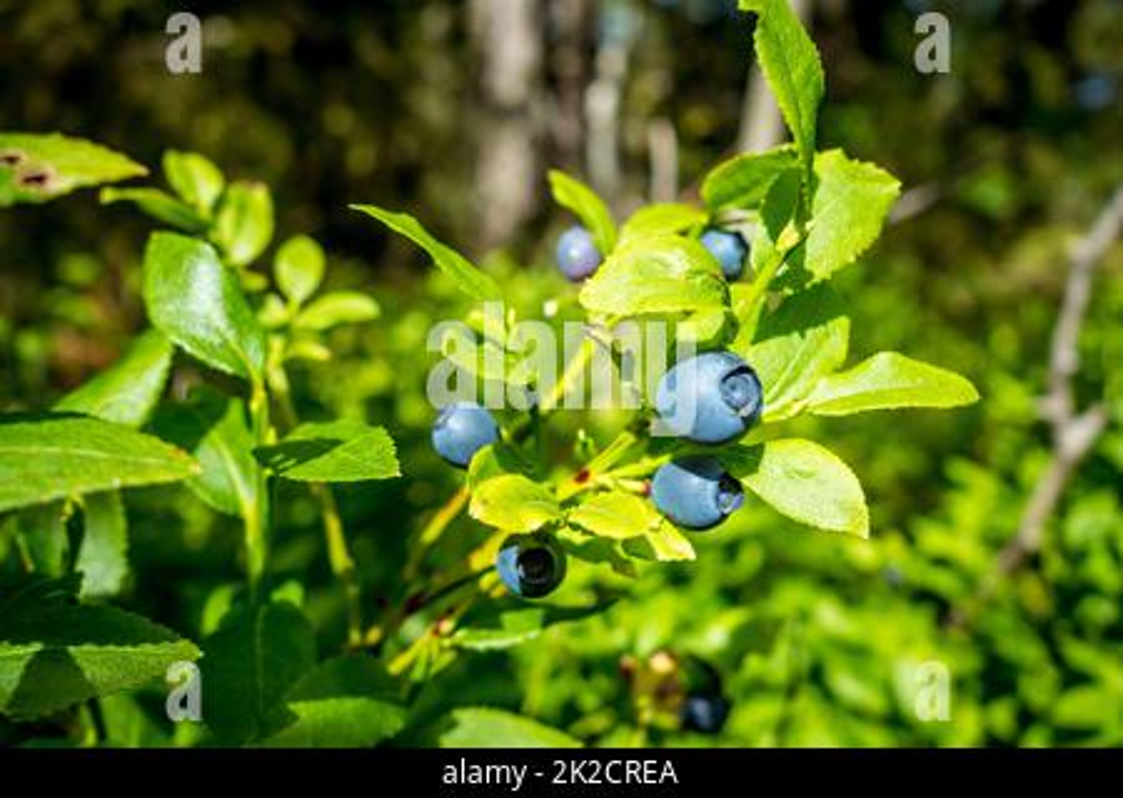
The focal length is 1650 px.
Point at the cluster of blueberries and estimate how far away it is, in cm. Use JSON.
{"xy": [680, 407], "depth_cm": 12.9}
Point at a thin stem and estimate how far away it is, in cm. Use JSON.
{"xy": [325, 514], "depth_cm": 16.3}
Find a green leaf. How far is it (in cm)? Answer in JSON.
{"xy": [889, 387], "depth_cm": 13.6}
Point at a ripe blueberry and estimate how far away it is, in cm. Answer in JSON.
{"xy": [709, 397], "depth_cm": 12.8}
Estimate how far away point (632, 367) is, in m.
0.141
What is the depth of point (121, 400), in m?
0.166
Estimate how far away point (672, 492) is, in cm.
13.4
